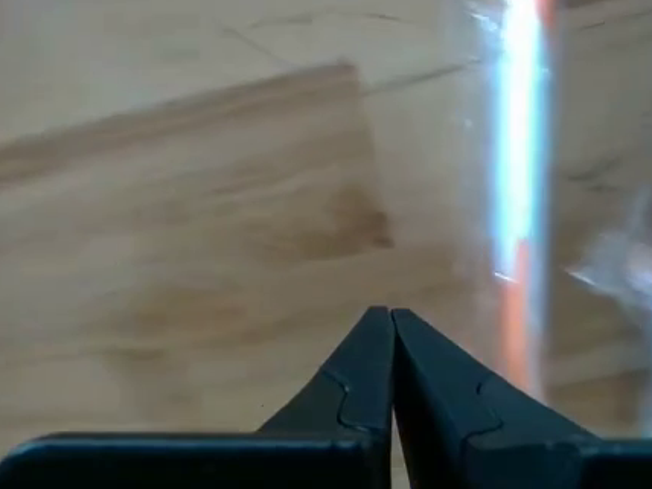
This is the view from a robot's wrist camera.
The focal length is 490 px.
The surface at x=6, y=393 is at a depth of 12 centimeters.
The surface at x=328, y=352 is at a depth of 12 centimeters.
The surface at x=122, y=402 is at a depth of 12 centimeters.
The surface at x=570, y=227 is at a depth of 11 centimeters.
